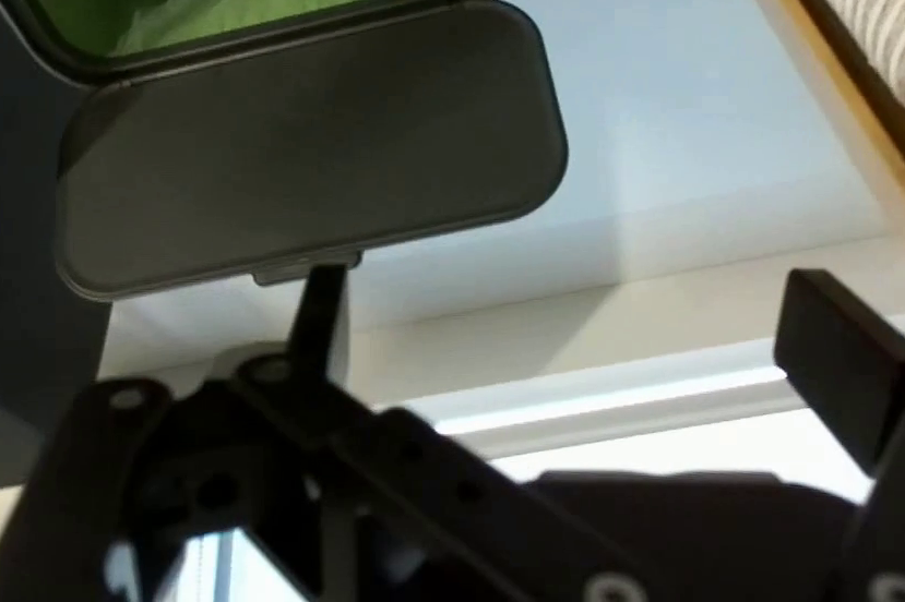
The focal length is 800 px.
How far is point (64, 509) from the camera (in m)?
0.09
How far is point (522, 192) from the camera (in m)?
0.33
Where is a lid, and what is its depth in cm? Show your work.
Position in the image: (348, 142)
Edges: (61, 214), (554, 95)
Apparent size = sqrt((554 - 61)**2 + (214 - 95)**2) = 507 px
Actual size ~ 22.9 cm
Depth = focal length * actual size / apparent size = 800 * 22.9 / 507 = 36.1 cm
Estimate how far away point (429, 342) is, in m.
0.96
